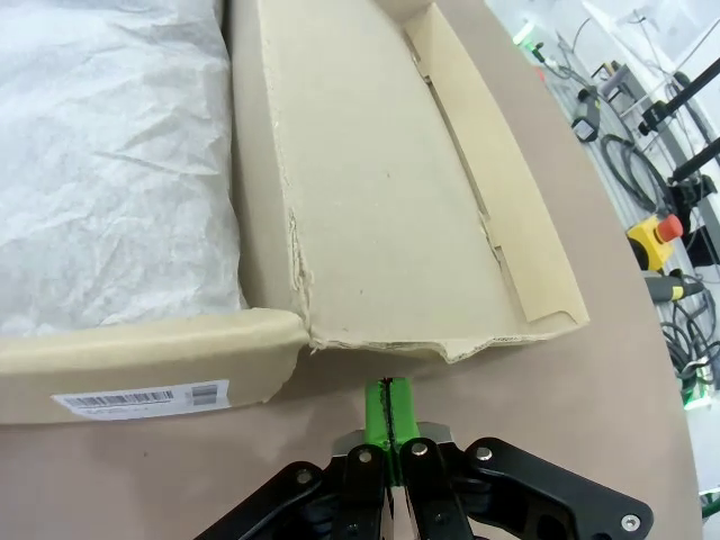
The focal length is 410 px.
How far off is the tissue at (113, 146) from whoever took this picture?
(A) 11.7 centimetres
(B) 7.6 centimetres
A
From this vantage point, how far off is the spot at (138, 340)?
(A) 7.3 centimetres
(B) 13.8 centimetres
A
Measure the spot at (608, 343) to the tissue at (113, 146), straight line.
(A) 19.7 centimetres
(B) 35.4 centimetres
B
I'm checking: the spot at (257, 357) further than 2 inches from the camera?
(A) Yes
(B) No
A
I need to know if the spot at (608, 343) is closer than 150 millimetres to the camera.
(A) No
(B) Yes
A
